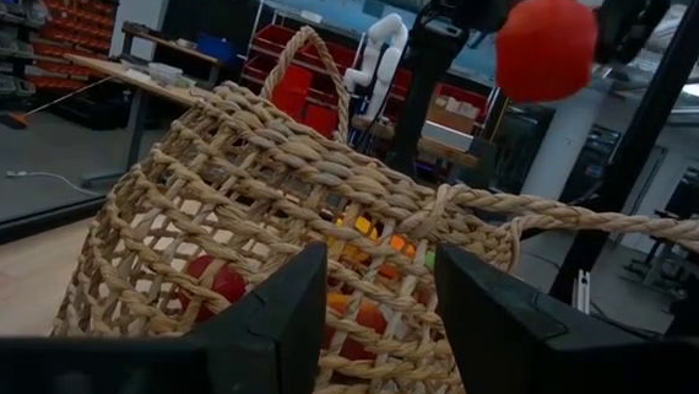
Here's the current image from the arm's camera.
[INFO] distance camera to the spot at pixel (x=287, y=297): 0.07 m
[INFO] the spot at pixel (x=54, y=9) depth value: 3.51 m
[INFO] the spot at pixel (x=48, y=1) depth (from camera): 3.45 m
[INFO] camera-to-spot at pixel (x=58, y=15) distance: 3.53 m
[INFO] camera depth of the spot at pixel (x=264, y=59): 3.52 m
